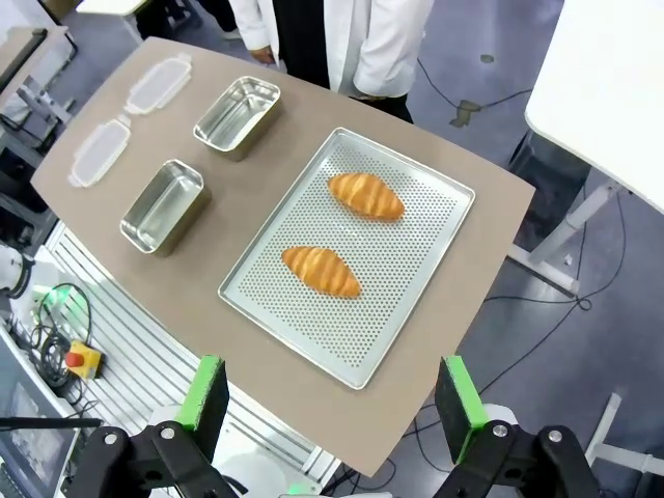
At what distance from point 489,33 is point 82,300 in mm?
2473

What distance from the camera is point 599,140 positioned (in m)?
0.659

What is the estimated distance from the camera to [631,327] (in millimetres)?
1311

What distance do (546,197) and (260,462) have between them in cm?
134.6

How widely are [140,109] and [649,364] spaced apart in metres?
2.206

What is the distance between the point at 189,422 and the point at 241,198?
66.4 centimetres

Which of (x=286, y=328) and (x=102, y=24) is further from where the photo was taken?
(x=102, y=24)

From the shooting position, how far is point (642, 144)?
640 millimetres

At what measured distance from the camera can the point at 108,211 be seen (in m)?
0.764

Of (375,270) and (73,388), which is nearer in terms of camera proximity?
(375,270)

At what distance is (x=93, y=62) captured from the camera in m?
2.422

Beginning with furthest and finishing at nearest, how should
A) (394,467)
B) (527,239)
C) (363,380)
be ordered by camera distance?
1. (527,239)
2. (394,467)
3. (363,380)

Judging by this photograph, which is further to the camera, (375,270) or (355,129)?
(355,129)

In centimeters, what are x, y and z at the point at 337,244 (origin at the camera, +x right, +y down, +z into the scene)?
(0.8, -2.1, 66.3)

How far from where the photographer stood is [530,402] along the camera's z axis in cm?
130.3

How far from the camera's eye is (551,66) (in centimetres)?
73.7

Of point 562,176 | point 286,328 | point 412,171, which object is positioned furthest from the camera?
point 562,176

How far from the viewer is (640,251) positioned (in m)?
1.401

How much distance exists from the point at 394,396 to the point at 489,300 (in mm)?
1044

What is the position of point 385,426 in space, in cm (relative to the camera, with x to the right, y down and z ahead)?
(8.4, 27.5, 55.8)

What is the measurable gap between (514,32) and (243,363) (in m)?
2.437

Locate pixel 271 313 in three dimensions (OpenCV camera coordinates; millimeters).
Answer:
(-107, 100, 639)

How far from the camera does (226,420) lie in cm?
72.3
